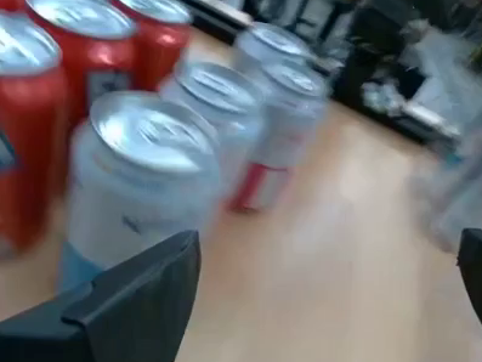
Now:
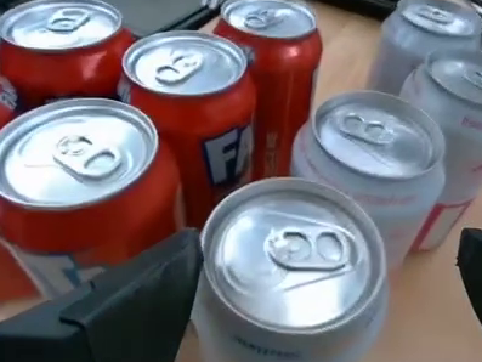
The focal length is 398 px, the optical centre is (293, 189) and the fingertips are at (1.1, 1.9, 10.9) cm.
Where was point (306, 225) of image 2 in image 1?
[167, 116]
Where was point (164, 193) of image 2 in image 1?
[53, 97]
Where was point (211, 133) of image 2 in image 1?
[95, 67]
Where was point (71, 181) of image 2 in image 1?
out of view
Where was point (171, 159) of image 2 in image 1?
[62, 77]
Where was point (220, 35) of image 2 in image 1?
[110, 4]
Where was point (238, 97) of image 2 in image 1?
[120, 49]
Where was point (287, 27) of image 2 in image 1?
[165, 15]
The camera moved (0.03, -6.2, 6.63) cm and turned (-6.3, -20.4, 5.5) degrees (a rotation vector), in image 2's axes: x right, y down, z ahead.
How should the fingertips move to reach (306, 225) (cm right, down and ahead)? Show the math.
In image 1: (167, 116)
Lens distortion: small
Without the rotation = (167, 116) rotated by (6.3, 20.4, -5.5) degrees = (303, 80)
Shift in y = 80 - 225 = -145 px
Pixels from centre = 80 - 189 = -109 px
Depth = (focal length × move down - pixels from centre × move ahead) / shift = (398 × (-6.2) - (-109) × 6.63) / (-145) = (-2467.6 - (-722.67)) / (-145) = -1744.93 / (-145) = 12.0 cm
Right of the camera = (x - centre x) × depth / focal length = (306 - 293) × 12.0 / 398 = 0.4 cm
Down from the camera = (y - centre y) × depth / focal length = (225 - 189) × 12.0 / 398 = 1.1 cm
Offset = (right, down, depth) - fingertips = (0.4, 1.1, 12.0) - (1.1, 1.9, 10.9) = (-0.7, -0.8, 1.1) cm
Would the fingertips close on that exact spot? maybe
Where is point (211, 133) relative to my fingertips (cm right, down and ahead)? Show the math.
In image 1: (95, 67)
Lens distortion: small
Without the rotation = (95, 67) rotated by (6.3, 20.4, -5.5) degrees = (235, 45)
Shift in y = 45 - 133 = -88 px
Pixels from centre = 45 - 189 = -144 px
Depth = (focal length × move down - pixels from centre × move ahead) / shift = (398 × (-6.2) - (-144) × 6.63) / (-88) = (-2467.6 - (-954.72)) / (-88) = -1512.88 / (-88) = 17.2 cm
Right of the camera = (x - centre x) × depth / focal length = (211 - 293) × 17.2 / 398 = -3.5 cm
Down from the camera = (y - centre y) × depth / focal length = (133 - 189) × 17.2 / 398 = -2.4 cm
Offset = (right, down, depth) - fingertips = (-3.5, -2.4, 17.2) - (1.1, 1.9, 10.9) = (-4.6, -4.3, 6.3) cm
Would the fingertips close on that exact spot? no
